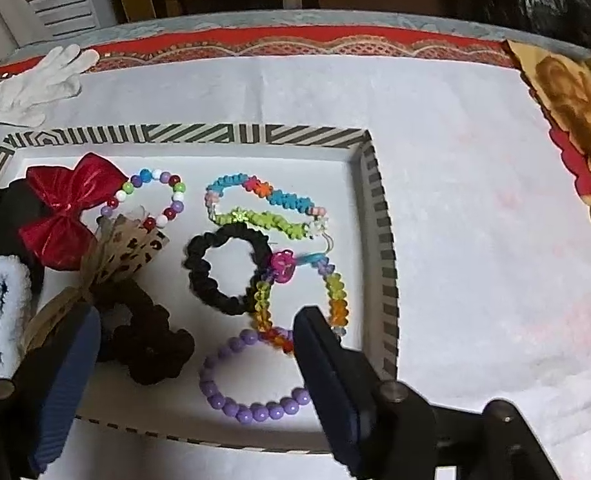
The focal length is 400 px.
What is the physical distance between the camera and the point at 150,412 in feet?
0.702

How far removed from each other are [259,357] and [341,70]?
12.36 inches

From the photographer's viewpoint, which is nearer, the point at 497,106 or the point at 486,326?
the point at 486,326

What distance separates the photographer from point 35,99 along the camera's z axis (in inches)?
14.42

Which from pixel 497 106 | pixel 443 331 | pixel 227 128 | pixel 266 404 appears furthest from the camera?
pixel 497 106

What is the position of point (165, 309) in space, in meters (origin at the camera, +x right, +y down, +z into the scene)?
(-0.083, 0.046, 0.244)

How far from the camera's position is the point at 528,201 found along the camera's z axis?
32.1 cm

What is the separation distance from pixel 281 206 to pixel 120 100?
0.221m

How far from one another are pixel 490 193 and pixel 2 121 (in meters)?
0.515

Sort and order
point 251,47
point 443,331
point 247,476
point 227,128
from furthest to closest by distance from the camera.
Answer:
1. point 251,47
2. point 227,128
3. point 443,331
4. point 247,476

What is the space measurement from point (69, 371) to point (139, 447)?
15.5 cm

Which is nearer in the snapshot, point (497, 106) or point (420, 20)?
point (497, 106)

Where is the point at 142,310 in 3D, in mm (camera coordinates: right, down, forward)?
(-93, 45, 231)

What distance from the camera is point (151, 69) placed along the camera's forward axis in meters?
0.399

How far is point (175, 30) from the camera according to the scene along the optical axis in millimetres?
454

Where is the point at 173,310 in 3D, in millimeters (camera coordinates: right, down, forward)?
(-80, 47, 251)

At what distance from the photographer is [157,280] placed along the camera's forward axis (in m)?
0.261

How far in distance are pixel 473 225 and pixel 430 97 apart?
0.526 ft

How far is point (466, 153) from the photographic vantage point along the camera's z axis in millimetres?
347

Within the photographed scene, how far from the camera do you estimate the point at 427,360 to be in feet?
0.804

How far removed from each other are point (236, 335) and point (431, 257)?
152 mm

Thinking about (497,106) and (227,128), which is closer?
(227,128)

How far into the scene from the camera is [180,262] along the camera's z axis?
270 mm
